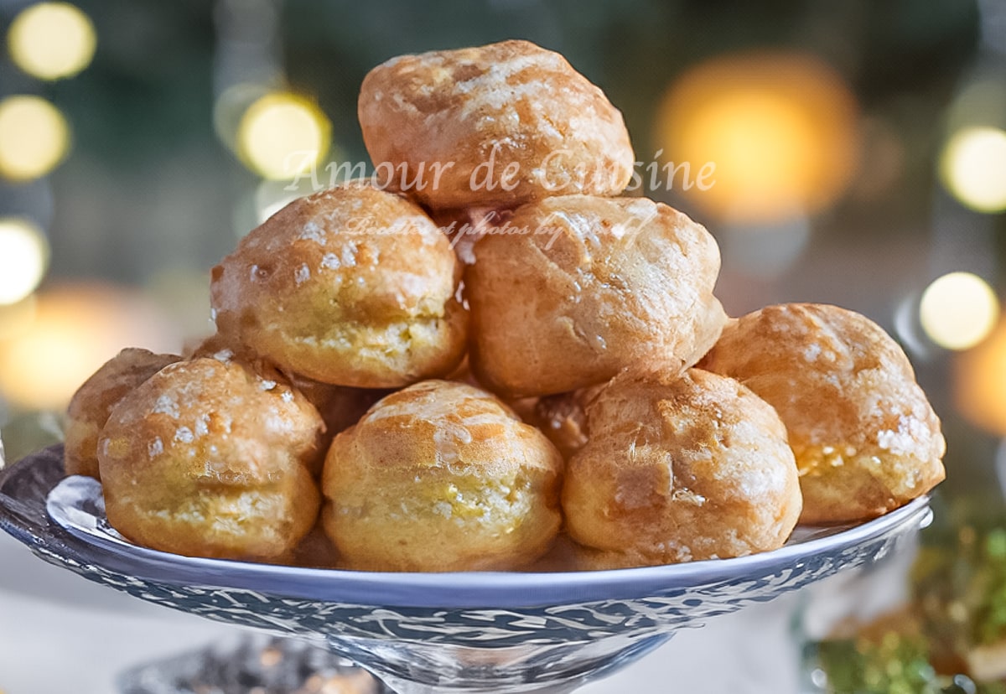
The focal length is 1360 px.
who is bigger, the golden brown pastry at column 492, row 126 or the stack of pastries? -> The stack of pastries.
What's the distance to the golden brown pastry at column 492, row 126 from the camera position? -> 0.264 metres.
